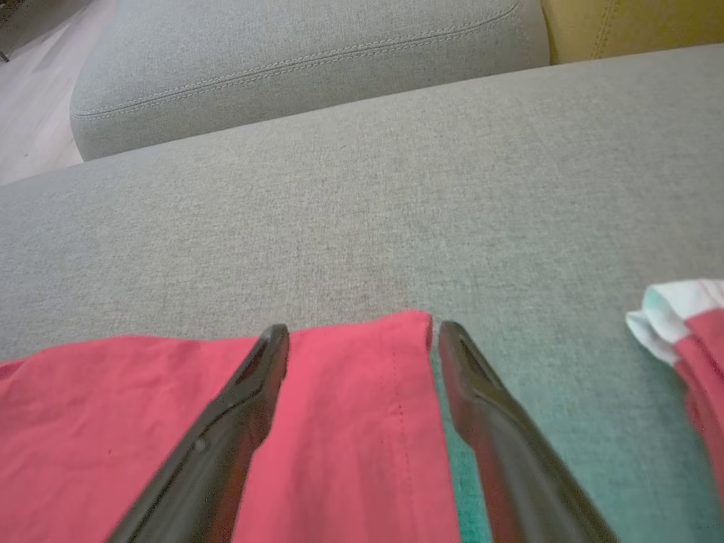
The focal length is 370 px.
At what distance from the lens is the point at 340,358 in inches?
5.55

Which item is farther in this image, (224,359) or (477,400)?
(224,359)

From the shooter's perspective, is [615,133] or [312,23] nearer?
[615,133]

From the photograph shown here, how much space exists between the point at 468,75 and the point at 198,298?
13.08 inches

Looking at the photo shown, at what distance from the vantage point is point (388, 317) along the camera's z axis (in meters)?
0.149

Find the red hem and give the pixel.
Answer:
(342,422)

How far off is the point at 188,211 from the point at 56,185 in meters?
0.151

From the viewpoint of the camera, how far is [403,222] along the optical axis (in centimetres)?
18.0

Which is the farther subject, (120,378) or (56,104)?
(56,104)

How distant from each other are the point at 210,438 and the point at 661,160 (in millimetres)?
218

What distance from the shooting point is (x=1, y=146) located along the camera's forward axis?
1147 millimetres

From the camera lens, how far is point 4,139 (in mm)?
1166

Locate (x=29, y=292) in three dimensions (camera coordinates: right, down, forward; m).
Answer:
(-0.194, 0.012, 0.208)

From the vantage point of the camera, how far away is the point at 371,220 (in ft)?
0.607

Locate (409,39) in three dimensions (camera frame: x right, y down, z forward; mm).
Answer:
(44, -214, 360)

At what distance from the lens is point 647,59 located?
0.239 m

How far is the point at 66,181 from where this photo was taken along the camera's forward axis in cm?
28.4

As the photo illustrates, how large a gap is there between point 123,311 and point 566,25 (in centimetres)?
44.4
